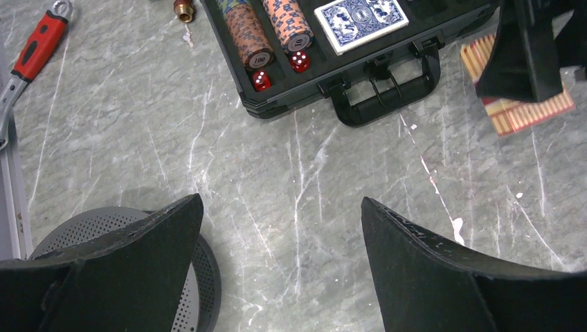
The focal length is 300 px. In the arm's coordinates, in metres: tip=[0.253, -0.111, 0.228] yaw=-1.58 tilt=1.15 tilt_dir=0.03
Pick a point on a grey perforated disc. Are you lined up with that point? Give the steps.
Grey perforated disc: at (100, 220)
Spot straight below the gripper: (300, 229)
Gap right in the picture ≈ -0.208 m
Gap up in the picture ≈ 0.002 m
Picture right, in the arm's axes = (cos(yaw), sin(yaw)) = (cos(-1.58), sin(-1.58)) = (-0.009, -1.000)
Picture up, in the arm's axes = (-sin(yaw), cos(yaw)) = (1.000, -0.009)
Move = gap right × picture right + gap up × picture up = -0.208 × (-0.009, -1.000) + 0.002 × (1.000, -0.009) = (0.004, 0.208) m
New position = tip + move = (0.253, -0.111) + (0.004, 0.208) = (0.257, 0.097) m
Distance to move = √(0.004² + 0.208²) = 0.208 m
Lined up (within 0.02 m)? 0.208 ≥ 0.02, so no
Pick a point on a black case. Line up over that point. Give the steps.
Black case: at (443, 19)
Spot straight below the gripper: (300, 229)
Gap right in the picture ≈ 0.167 m
Gap up in the picture ≈ 0.237 m
Picture right, in the arm's axes = (cos(yaw), sin(yaw)) = (cos(-1.58), sin(-1.58)) = (-0.009, -1.000)
Picture up, in the arm's axes = (-sin(yaw), cos(yaw)) = (1.000, -0.009)
Move = gap right × picture right + gap up × picture up = 0.167 × (-0.009, -1.000) + 0.237 × (1.000, -0.009) = (0.235, -0.169) m
New position = tip + move = (0.253, -0.111) + (0.235, -0.169) = (0.488, -0.280) m
Distance to move = √(0.235² + (-0.169)²) = 0.289 m
Lined up before moving (within 0.02 m)? 0.289 ≥ 0.02, so no
